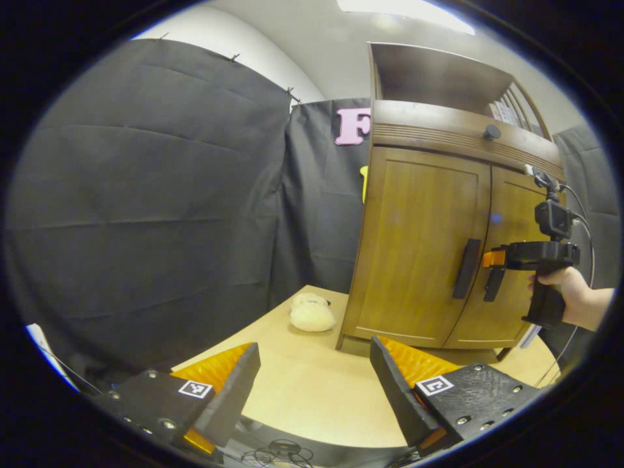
Question: Say the depth of point column 453, row 220.
Answer: 13.7 inches

Question: Tell me the distance from the camera to the wooden shoe cabinet located at column 422, row 240.
Answer: 14.8 inches

Question: Is it more than 20 inches from the camera to point column 444, row 289? Reply YES or NO.
Answer: NO

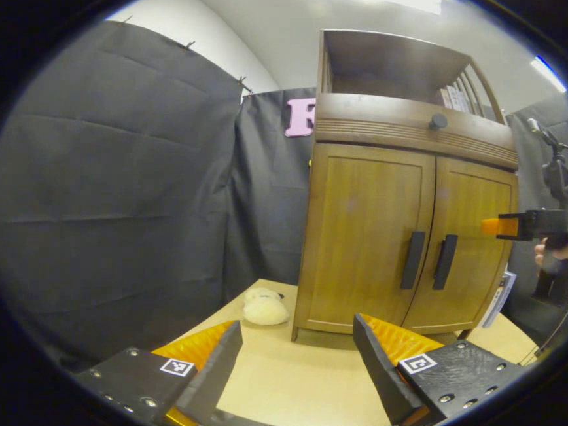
Question: Say the depth of the shoe cabinet located at column 404, row 237.
Answer: 14.5 inches

Question: Tell me the distance from the camera to point column 116, row 285.
Answer: 22.5 inches

Question: Is it more than 30 inches from the camera to point column 260, row 223? Reply YES or NO.
Answer: YES

